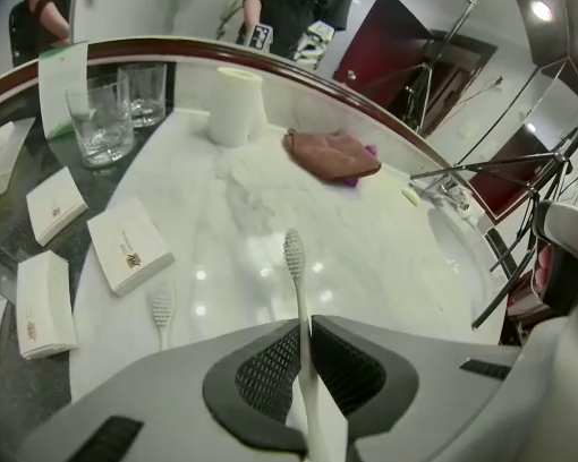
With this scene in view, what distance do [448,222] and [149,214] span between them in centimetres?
77.0

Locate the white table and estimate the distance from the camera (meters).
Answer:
(387, 256), 0.222 meters

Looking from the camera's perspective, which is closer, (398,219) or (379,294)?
(379,294)

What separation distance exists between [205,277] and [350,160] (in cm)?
27.9

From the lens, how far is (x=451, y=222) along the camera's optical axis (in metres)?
0.486

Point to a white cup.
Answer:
(236, 102)

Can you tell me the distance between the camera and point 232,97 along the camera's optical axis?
18.8 centimetres

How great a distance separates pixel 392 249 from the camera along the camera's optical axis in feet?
0.777

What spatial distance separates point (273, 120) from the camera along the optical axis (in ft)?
1.070

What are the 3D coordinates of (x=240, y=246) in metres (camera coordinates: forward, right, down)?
(0.157, -0.045, 0.014)

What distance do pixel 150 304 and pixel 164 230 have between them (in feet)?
0.214

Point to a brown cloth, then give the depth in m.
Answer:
(330,154), 0.280 m

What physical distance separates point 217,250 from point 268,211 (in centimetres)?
7.5

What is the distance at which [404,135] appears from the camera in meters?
0.386

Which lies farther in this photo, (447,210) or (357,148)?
(447,210)

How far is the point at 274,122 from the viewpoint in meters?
0.331

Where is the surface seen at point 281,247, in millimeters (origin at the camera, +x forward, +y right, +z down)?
(171, -8, 17)

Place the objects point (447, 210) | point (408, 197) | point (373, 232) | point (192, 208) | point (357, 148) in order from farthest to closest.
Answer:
point (447, 210)
point (408, 197)
point (357, 148)
point (373, 232)
point (192, 208)

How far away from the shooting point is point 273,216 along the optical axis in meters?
0.192

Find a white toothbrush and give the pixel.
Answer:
(297,280)

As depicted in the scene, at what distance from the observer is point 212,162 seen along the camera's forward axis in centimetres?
21.1
